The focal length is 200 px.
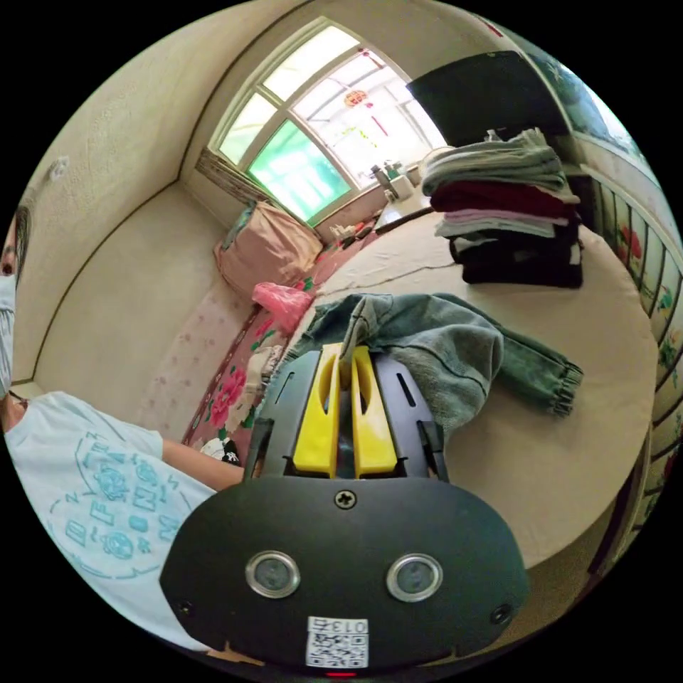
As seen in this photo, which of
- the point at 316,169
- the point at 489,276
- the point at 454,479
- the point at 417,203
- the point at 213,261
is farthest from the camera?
the point at 213,261

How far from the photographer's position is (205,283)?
2.332 meters

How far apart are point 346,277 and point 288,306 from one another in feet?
1.491

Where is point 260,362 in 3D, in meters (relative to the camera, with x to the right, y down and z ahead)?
(-0.475, 0.086, 1.080)

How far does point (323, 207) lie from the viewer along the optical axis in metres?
2.018

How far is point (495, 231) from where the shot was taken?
347 millimetres

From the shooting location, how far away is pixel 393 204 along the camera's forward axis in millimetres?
1314

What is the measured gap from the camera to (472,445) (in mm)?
292

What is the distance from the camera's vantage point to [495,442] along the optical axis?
267mm

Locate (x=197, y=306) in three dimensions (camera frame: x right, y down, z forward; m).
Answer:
(-1.995, -0.552, 2.266)

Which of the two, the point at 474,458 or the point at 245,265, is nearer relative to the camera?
the point at 474,458

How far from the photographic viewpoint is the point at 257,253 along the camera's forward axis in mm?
2002

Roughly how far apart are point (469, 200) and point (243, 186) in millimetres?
2573

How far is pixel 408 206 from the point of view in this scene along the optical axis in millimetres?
1099

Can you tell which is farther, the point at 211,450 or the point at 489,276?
the point at 211,450

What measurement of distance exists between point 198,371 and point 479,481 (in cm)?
296.1

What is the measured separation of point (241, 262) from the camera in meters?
2.169

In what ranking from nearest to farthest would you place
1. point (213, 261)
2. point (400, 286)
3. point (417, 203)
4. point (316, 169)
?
1. point (400, 286)
2. point (417, 203)
3. point (316, 169)
4. point (213, 261)

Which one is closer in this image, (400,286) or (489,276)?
(489,276)

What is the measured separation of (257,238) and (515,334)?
2.325m

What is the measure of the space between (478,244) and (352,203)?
5.864 ft

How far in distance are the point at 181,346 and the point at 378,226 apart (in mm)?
2663

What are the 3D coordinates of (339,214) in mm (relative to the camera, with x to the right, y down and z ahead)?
(-41, -1429, 1867)
